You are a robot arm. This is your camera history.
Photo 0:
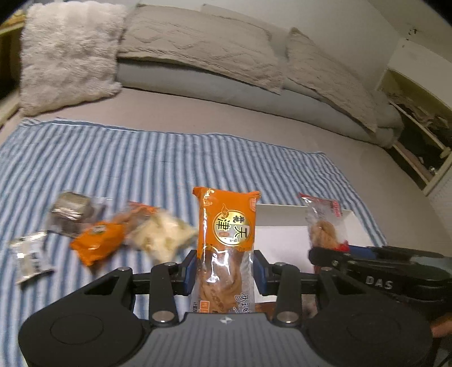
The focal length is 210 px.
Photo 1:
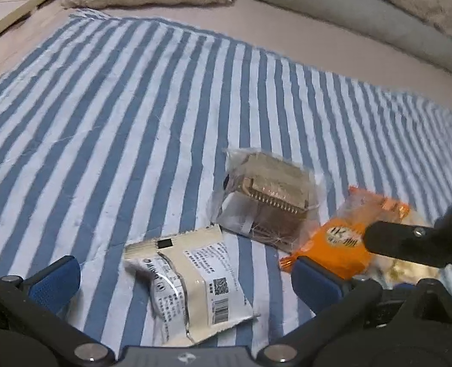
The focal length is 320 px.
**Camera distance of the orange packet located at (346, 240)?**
That's 0.214 m.

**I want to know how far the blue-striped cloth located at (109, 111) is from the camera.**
Roughly 0.259 m from the viewpoint.

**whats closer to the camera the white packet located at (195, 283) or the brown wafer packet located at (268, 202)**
The nearer one is the white packet.

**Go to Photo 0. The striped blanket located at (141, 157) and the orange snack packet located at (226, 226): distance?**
About 0.324 m apart.

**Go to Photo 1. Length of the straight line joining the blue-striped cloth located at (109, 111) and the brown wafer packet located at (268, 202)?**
My estimate is 0.154 m.

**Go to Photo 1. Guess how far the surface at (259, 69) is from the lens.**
Around 0.386 m.

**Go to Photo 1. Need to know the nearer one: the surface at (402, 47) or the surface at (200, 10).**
Pretty sure it's the surface at (200, 10).

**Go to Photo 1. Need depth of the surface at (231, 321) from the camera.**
About 0.169 m from the camera.

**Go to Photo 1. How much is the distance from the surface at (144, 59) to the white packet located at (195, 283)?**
0.256 m

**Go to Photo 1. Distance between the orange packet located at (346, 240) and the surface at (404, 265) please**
Estimated: 0.078 m.

